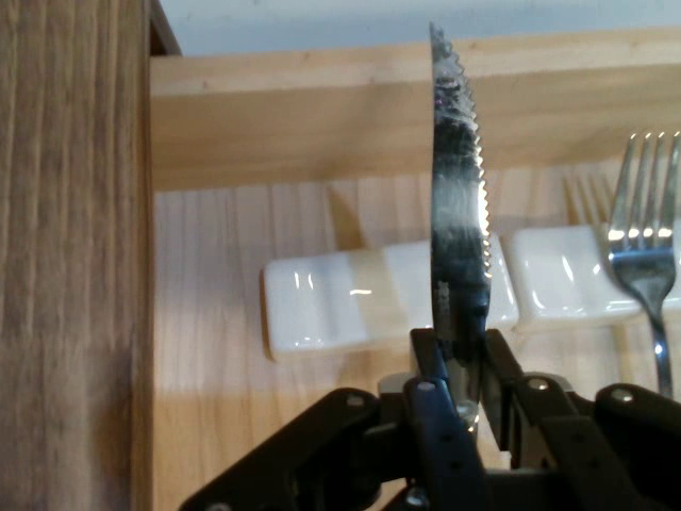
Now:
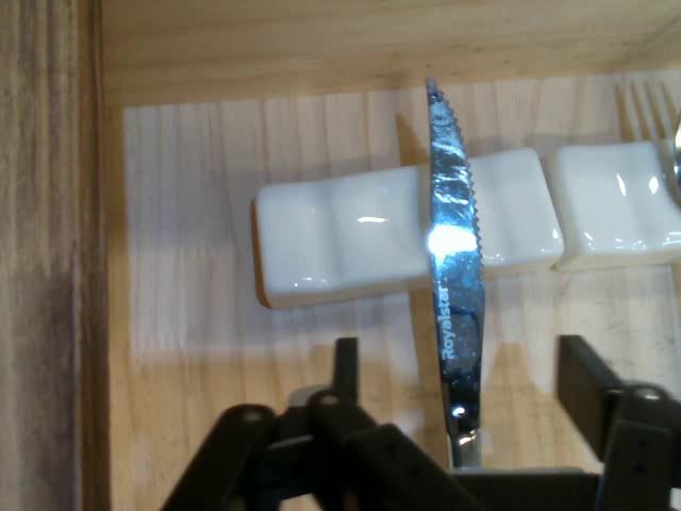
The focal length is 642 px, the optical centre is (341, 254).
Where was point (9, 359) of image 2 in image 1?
[84, 414]
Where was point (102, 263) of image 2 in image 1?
[151, 340]
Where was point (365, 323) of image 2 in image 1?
[354, 375]
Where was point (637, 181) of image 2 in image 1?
[581, 259]
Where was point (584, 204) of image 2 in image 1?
[536, 278]
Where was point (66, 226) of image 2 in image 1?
[127, 313]
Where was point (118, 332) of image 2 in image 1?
hidden
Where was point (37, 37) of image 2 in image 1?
[106, 171]
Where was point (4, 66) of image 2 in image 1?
[81, 192]
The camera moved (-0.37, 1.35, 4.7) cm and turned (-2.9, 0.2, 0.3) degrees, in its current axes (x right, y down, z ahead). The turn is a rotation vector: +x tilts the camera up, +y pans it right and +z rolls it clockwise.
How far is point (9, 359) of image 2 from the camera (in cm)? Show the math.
Match in image 1: (84, 414)
Lens distortion: small
Corrected for the turn = (84, 414) rotated by (2.9, -0.2, -0.3) degrees = (85, 381)
Parallax in x = 85 - 9 = 76 px
Pixels from centre = 85 - 341 = -256 px
Depth = (focal length * move right - pixels from centre * move ahead) / parallax = (642 * (-0.37) - (-256) * 4.7) / 76 = (-237.54 - (-1203.2)) / 76 = 965.66 / 76 = 12.7 cm
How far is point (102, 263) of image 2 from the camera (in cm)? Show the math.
Match in image 1: (151, 340)
Lens distortion: small
Corrected for the turn = (151, 340) rotated by (2.9, -0.2, -0.3) degrees = (150, 308)
Parallax in x = 150 - 102 = 48 px
Pixels from centre = 150 - 341 = -191 px
Depth = (focal length * move right - pixels from centre * move ahead) / parallax = (642 * (-0.37) - (-191) * 4.7) / 48 = (-237.54 - (-897.7)) / 48 = 660.16 / 48 = 13.8 cm
